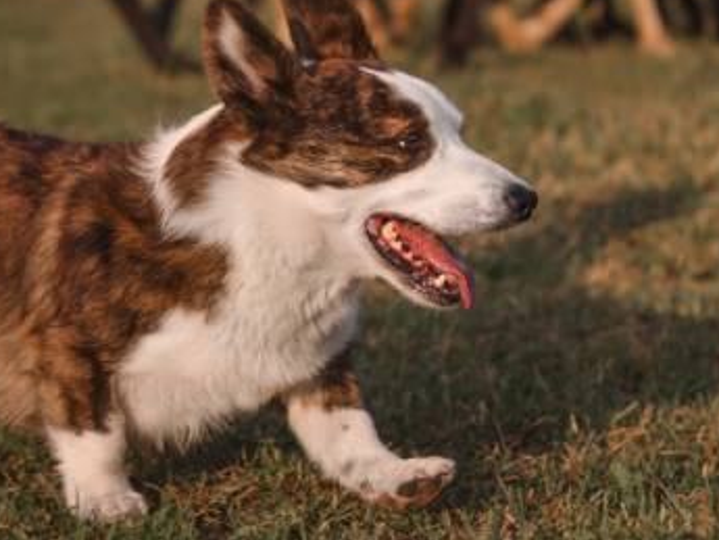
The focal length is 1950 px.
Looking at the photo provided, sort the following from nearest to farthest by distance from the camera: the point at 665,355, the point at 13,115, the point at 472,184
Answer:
the point at 472,184 < the point at 665,355 < the point at 13,115

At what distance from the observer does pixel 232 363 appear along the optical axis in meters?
3.82

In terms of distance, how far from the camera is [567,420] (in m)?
4.54

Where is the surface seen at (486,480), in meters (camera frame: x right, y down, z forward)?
(0.27, 0.44, 4.16)

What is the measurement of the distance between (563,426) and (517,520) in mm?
637

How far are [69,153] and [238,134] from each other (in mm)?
565

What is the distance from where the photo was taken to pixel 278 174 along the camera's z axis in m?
3.80

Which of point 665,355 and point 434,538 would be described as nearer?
point 434,538

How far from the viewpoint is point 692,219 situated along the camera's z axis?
602cm

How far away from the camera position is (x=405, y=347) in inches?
198

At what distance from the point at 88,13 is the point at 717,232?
22.5 ft

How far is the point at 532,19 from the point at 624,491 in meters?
6.54

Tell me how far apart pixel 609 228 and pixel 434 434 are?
1.72m

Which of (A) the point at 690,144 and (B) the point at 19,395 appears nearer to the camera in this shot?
(B) the point at 19,395

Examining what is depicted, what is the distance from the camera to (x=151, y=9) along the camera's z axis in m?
11.6

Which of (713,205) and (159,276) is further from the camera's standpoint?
(713,205)

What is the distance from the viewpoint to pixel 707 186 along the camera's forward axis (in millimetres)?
6423

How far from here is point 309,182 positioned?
3767 mm

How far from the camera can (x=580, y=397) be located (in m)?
4.66

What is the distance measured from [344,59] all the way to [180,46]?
645cm

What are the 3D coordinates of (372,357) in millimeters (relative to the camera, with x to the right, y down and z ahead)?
(32, 222, 4969)

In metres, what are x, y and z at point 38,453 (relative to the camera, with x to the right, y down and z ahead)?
(-0.71, 0.40, 4.32)

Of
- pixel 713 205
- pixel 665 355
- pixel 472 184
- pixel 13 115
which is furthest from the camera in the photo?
pixel 13 115
